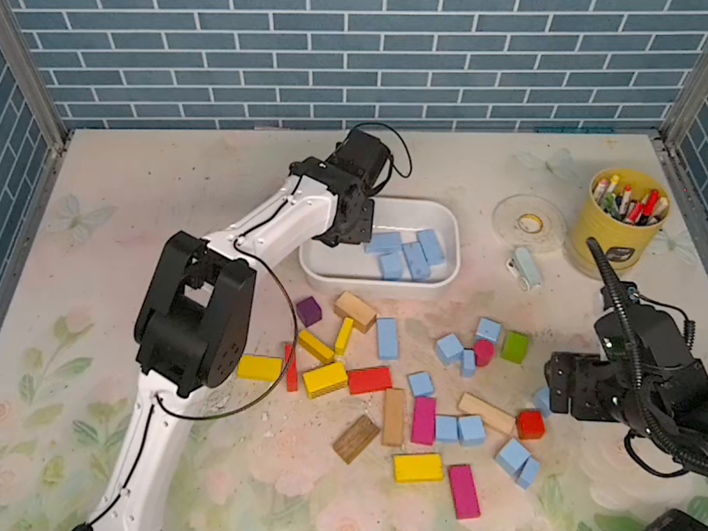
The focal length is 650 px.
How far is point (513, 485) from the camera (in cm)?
83.6
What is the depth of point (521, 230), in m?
1.089
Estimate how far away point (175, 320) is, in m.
0.610
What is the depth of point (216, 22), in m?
1.079
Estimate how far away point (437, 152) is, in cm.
121.9
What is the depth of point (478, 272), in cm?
104.3
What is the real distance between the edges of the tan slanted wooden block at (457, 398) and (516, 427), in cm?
8.4
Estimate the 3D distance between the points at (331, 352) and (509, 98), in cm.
59.4
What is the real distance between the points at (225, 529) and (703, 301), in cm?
78.8
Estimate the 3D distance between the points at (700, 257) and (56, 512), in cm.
103.2
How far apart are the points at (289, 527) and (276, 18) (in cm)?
76.0
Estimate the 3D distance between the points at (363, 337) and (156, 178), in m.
0.486
